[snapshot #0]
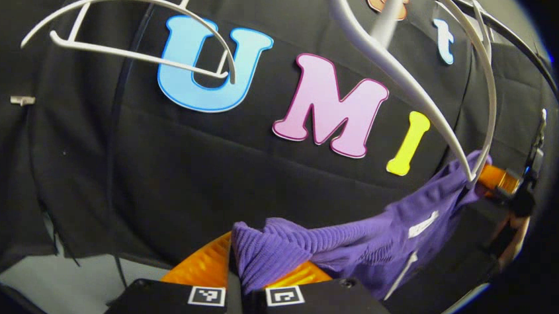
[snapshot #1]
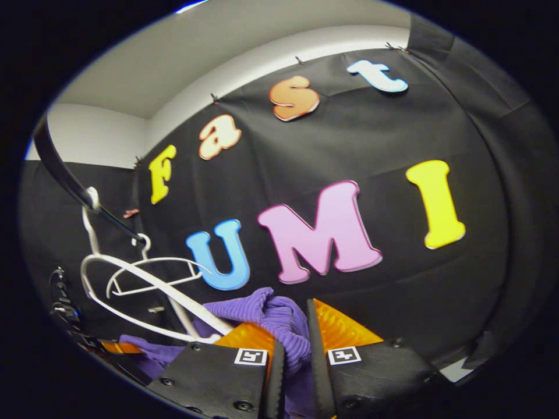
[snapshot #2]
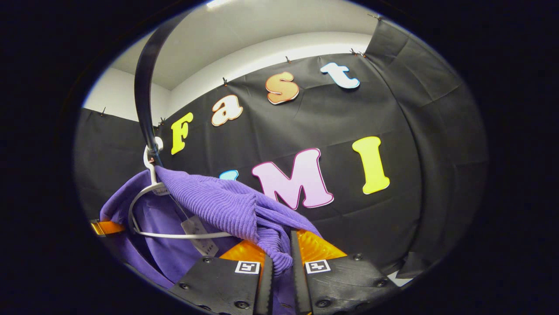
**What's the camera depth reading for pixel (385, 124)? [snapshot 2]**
21.4 inches

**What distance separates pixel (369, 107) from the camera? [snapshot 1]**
19.6 inches

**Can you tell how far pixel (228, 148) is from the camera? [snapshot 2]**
28.5 inches

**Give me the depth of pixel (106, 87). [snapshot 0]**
18.4 inches

